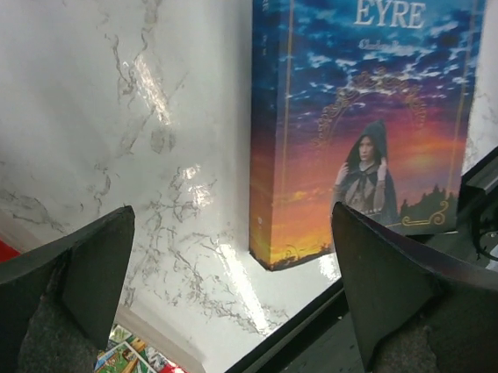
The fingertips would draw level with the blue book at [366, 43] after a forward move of 9 cm.
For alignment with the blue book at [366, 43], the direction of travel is right.
